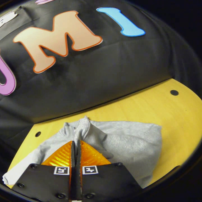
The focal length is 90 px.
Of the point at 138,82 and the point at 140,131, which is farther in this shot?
the point at 138,82

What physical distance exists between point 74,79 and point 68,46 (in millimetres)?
187

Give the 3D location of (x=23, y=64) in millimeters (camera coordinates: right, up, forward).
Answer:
(-360, 215, 283)

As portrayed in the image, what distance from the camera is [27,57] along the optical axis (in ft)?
0.894

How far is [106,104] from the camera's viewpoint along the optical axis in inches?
19.55

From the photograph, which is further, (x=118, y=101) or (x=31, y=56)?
(x=118, y=101)

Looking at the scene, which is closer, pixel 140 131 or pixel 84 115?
pixel 140 131

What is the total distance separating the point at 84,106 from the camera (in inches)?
19.14

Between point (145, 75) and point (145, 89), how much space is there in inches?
3.82

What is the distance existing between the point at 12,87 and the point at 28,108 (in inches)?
7.32

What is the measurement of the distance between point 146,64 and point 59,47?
444 mm

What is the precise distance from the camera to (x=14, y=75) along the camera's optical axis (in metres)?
0.282

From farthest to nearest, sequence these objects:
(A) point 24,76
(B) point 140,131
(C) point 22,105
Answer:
1. (C) point 22,105
2. (A) point 24,76
3. (B) point 140,131

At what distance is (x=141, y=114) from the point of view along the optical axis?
0.353 m

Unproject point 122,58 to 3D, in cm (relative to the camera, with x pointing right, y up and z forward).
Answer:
(12.1, 23.2, 39.5)

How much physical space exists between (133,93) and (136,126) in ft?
0.843

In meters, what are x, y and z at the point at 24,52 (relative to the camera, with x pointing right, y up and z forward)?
(-0.335, 0.276, 0.254)

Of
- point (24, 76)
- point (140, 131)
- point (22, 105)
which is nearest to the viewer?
point (140, 131)

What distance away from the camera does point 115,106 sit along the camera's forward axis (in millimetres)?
457

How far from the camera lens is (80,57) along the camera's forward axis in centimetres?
36.3

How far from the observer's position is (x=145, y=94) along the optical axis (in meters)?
0.457

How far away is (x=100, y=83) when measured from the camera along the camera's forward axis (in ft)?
1.429

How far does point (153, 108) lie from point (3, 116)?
934mm
